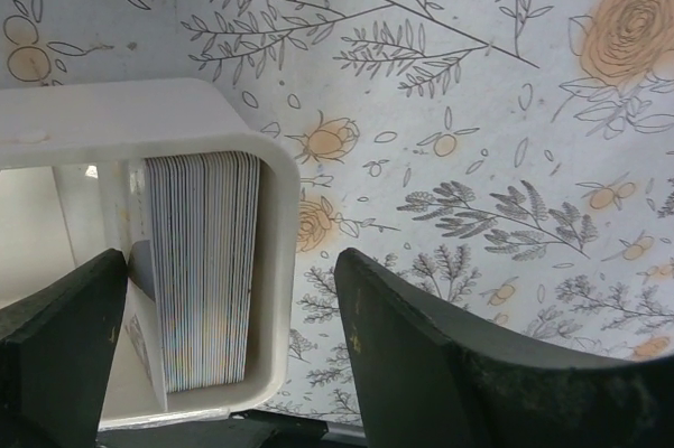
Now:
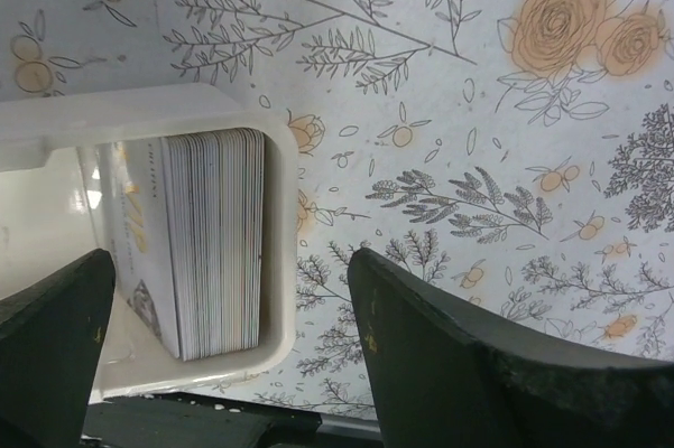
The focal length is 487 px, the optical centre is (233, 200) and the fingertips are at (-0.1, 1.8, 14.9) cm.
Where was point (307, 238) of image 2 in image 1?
[329, 249]
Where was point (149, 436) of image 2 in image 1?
[148, 438]
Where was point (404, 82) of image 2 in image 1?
[454, 85]
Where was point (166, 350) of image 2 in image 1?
[150, 380]
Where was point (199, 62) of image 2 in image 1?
[221, 53]
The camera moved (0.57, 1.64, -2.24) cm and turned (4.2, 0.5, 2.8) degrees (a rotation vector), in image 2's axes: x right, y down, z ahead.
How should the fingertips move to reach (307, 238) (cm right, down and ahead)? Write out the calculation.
Same point in image 1: (329, 249)
Lens distortion: small
With the camera's turn undone = (329, 249) rotated by (-4.2, -0.5, -2.8) degrees = (329, 281)
Parallax in y = 281 - 238 = 43 px
Pixels from centre = 281 - 200 = 81 px
Depth = (focal length * move down - pixels from centre * move ahead) / parallax = (487 * 1.64 - 81 * (-2.24)) / 43 = (798.68 - (-181.44)) / 43 = 980.12 / 43 = 22.8 cm
Right of the camera = (x - centre x) * depth / focal length = (307 - 233) * 22.8 / 487 = 3.5 cm
Down from the camera = (y - centre y) * depth / focal length = (238 - 200) * 22.8 / 487 = 1.8 cm
From the fingertips = (right, down, depth) - fingertips = (3.5, 1.8, 22.8) - (-0.1, 1.8, 14.9) = (3.6, 0.0, 7.9) cm
Is that point where the fingertips would close? no
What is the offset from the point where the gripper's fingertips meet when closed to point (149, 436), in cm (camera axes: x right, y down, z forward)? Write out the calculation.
Same point in image 1: (148, 438)
Lens distortion: small
With the camera's turn undone = (148, 438) rotated by (-4.2, -0.5, -2.8) degrees = (153, 489)
Parallax in y = 489 - 436 = 53 px
Pixels from centre = 489 - 200 = 289 px
Depth = (focal length * move down - pixels from centre * move ahead) / parallax = (487 * 1.64 - 289 * (-2.24)) / 53 = (798.68 - (-647.36)) / 53 = 1446.04 / 53 = 27.3 cm
Right of the camera = (x - centre x) * depth / focal length = (149 - 233) * 27.3 / 487 = -4.7 cm
Down from the camera = (y - centre y) * depth / focal length = (436 - 200) * 27.3 / 487 = 13.2 cm
From the fingertips = (right, down, depth) - fingertips = (-4.7, 13.2, 27.3) - (-0.1, 1.8, 14.9) = (-4.6, 11.4, 12.4) cm
Is that point where the fingertips would close? no
